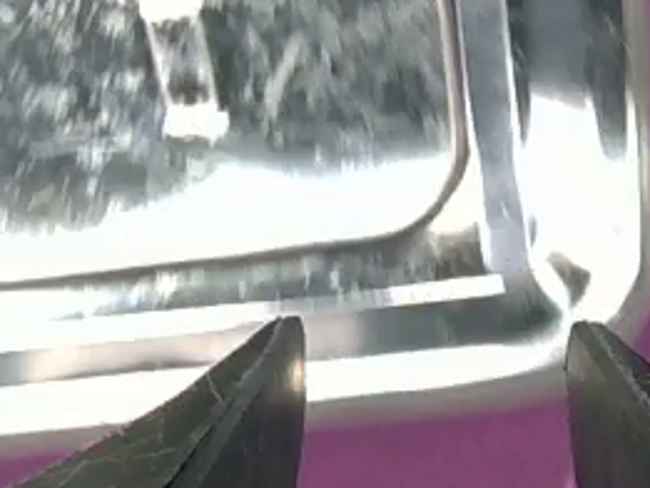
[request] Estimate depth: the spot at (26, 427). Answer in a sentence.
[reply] The spot at (26, 427) lies at roughly 24.4 centimeters from the camera.
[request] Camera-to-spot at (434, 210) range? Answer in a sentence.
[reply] The depth at the spot at (434, 210) is 21.3 centimeters.
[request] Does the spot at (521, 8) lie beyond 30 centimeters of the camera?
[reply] no
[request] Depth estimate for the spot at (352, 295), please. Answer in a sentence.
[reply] The distance between the camera and the spot at (352, 295) comes out to 22.3 centimeters.
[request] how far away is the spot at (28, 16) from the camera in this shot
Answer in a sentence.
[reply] The depth at the spot at (28, 16) is 20.8 centimeters.
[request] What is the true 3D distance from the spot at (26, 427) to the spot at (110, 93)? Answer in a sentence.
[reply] The straight-line distance between the spot at (26, 427) and the spot at (110, 93) is 8.6 centimeters.
